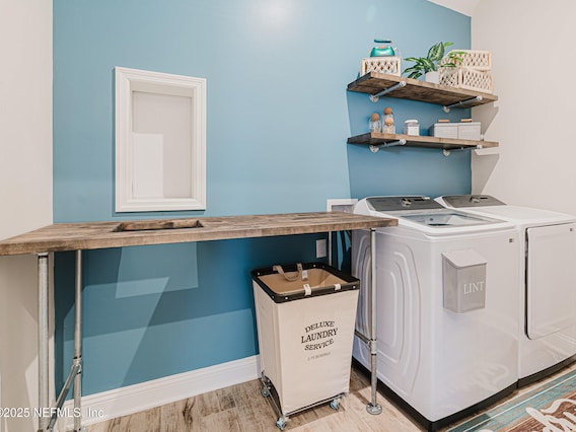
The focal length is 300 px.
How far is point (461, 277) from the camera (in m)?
1.366
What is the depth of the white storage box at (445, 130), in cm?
233.4
